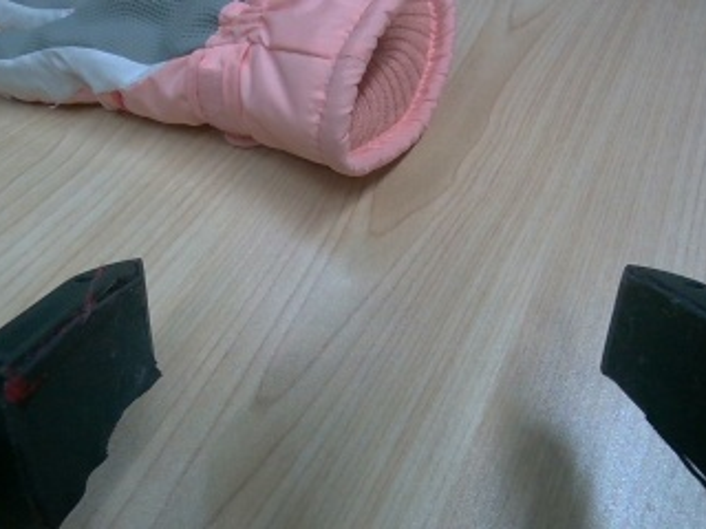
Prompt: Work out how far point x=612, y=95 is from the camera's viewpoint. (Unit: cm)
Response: about 17.9 cm

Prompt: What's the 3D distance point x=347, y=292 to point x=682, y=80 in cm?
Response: about 15.4 cm

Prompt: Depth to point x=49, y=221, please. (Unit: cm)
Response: about 15.5 cm

